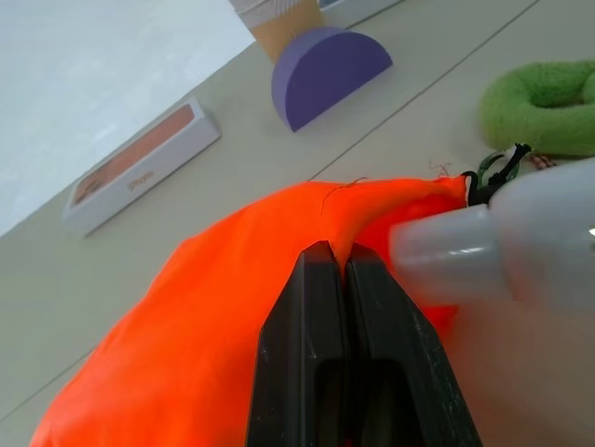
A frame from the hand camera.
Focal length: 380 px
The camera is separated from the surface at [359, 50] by 29 cm.
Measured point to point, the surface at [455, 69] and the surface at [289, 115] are 12 cm apart.
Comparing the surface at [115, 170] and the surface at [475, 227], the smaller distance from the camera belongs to the surface at [475, 227].
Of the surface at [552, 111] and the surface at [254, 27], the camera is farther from the surface at [254, 27].
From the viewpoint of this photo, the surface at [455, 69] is 25 cm away.
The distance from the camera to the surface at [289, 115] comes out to 30 cm.
